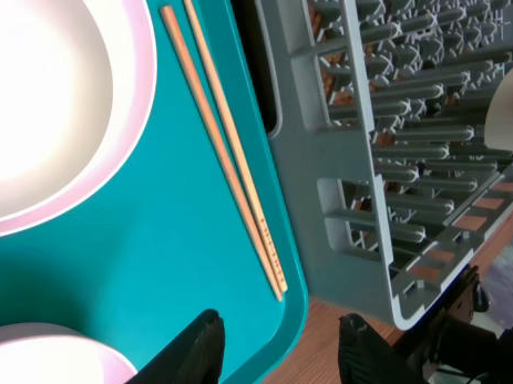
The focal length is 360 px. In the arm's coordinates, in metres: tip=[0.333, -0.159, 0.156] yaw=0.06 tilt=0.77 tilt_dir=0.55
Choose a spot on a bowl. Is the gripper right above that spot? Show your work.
Bowl: pixel (41, 99)
Where the gripper would land: (106, 228)
Gap right in the image ≈ -0.030 m
Gap up in the image ≈ 0.073 m
Image right, in the arm's axes = (cos(yaw), sin(yaw)) = (cos(0.06), sin(0.06)) = (0.998, 0.060)
Image up, in the arm's axes = (-sin(yaw), cos(yaw)) = (-0.060, 0.998)
Move = gap right × image right + gap up × image up = -0.030 × (0.998, 0.060) + 0.073 × (-0.060, 0.998) = (-0.034, 0.071) m
New position = tip + move = (0.333, -0.159) + (-0.034, 0.071) = (0.299, -0.088) m
Distance to move = √((-0.034)² + 0.071²) = 0.079 m
Lined up (within 0.02 m)? 0.079 ≥ 0.02, so no
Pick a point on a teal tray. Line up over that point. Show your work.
Teal tray: pixel (142, 259)
Where the gripper would land: (106, 228)
Gap right in the image ≈ 0.021 m
Gap up in the image ≈ -0.023 m
Image right, in the arm's axes = (cos(yaw), sin(yaw)) = (cos(0.06), sin(0.06)) = (0.998, 0.060)
Image up, in the arm's axes = (-sin(yaw), cos(yaw)) = (-0.060, 0.998)
Move = gap right × image right + gap up × image up = 0.021 × (0.998, 0.060) + (-0.023) × (-0.060, 0.998) = (0.022, -0.022) m
New position = tip + move = (0.333, -0.159) + (0.022, -0.022) = (0.355, -0.181) m
Distance to move = √(0.022² + (-0.022)²) = 0.031 m
Already lined up (within 0.02 m)? 0.031 ≥ 0.02, so no
